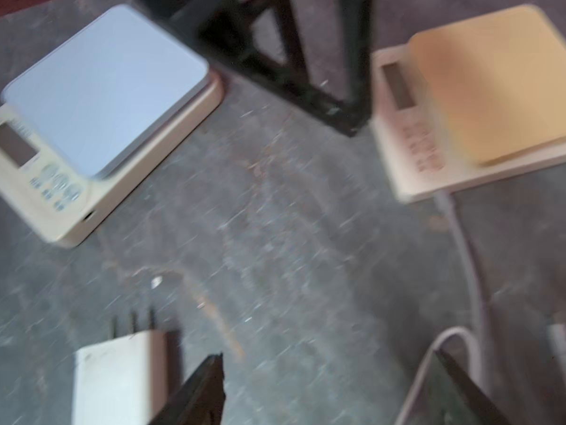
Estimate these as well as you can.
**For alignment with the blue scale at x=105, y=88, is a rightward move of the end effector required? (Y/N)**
N

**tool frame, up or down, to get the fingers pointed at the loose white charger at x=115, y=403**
Move down.

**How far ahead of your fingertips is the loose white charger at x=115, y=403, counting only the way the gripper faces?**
About 4.9cm, forward only.

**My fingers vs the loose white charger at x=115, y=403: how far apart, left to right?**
Roughly 11.9cm to the left.

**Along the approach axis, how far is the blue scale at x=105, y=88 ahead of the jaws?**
20.3cm forward.

